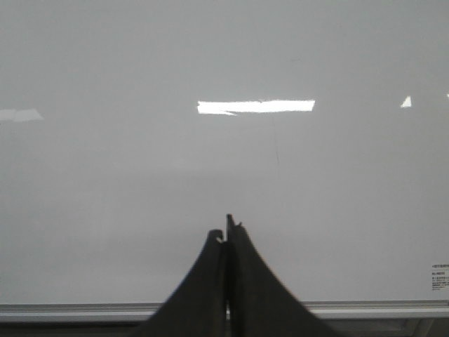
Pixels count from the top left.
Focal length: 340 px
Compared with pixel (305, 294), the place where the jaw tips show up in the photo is higher.
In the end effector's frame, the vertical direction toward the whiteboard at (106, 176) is down.
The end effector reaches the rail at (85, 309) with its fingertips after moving 15 centimeters left, 21 centimeters down and 19 centimeters forward.
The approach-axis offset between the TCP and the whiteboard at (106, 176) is 23 centimeters.
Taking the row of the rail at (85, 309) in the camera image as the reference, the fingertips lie above it.
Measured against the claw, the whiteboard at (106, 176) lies left.
